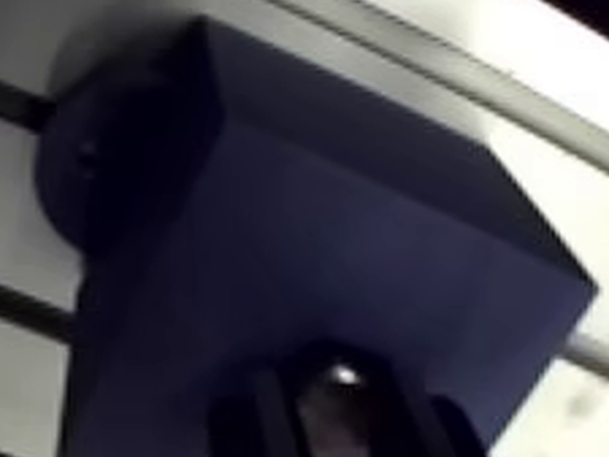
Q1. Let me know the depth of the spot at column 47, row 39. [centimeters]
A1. 22.3 cm.

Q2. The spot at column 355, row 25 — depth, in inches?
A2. 9.2 in.

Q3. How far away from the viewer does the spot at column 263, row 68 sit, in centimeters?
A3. 20.5 cm.

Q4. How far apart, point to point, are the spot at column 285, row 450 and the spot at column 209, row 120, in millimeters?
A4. 57 mm.

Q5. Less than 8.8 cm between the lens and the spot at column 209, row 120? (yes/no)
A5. No.

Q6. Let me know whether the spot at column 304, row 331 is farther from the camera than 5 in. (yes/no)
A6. Yes.

